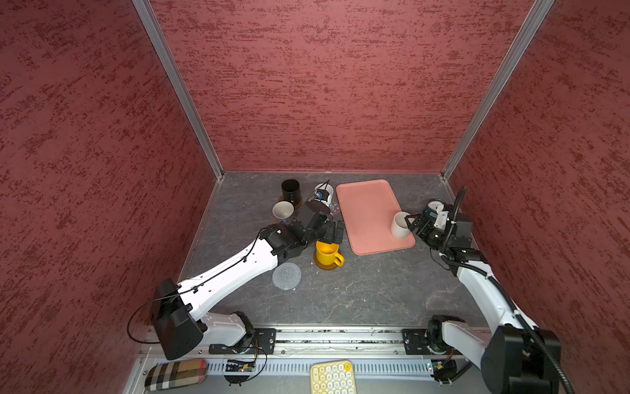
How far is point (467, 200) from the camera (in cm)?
110.7
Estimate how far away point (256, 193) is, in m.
1.142
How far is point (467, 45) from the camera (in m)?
0.808
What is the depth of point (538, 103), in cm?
74.2
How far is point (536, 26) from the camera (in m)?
0.742
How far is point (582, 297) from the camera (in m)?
0.615
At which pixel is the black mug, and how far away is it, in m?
(290, 188), 1.040 m
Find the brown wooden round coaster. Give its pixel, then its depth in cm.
(326, 267), 91.1 cm
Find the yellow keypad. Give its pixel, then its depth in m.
(335, 374), 0.691 m
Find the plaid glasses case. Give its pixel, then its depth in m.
(193, 370), 0.687 m
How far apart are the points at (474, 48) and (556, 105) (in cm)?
31.3
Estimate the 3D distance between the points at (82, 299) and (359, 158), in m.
1.077
